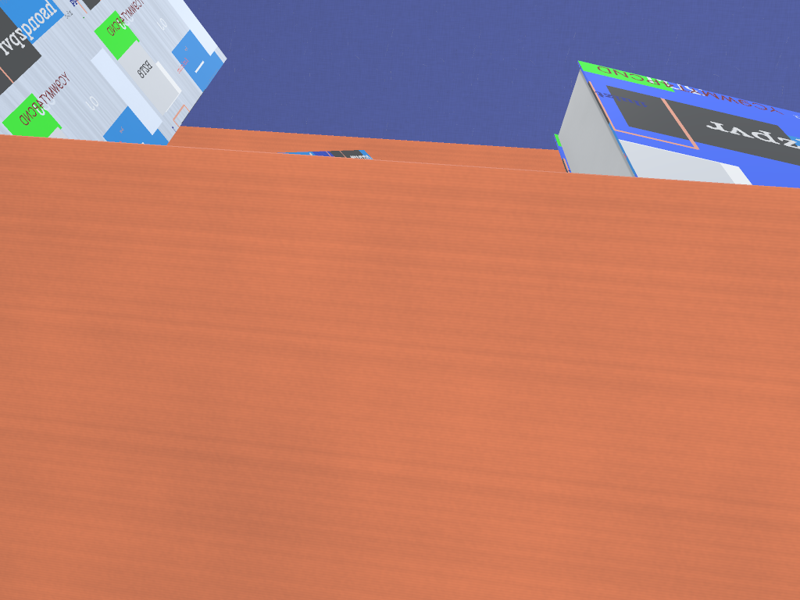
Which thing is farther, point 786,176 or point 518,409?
point 786,176

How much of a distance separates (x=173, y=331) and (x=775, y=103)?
3025 mm

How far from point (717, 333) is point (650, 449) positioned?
0.070 ft

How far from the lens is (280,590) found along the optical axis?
6.84 inches

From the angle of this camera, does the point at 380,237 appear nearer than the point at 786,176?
Yes

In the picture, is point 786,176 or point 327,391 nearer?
point 327,391

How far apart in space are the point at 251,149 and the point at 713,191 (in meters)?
0.446

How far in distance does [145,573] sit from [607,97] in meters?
0.260

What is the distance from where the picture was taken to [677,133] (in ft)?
1.146

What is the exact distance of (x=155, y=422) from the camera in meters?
0.173

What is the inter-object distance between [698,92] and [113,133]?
0.235 metres

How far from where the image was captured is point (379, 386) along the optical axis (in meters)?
0.165

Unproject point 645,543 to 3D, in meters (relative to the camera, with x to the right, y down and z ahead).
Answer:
(0.040, 0.040, 0.161)

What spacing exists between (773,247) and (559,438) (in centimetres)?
4.5

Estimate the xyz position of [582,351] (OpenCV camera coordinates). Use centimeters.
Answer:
(2.9, 0.8, 15.8)

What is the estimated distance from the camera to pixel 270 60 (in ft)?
11.689

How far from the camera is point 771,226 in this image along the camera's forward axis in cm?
15.0

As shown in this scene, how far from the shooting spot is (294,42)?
3.516 metres

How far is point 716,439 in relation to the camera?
156 mm

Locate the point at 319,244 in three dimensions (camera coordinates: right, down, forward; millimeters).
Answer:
(-13, -9, 163)

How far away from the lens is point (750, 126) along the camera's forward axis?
0.380m
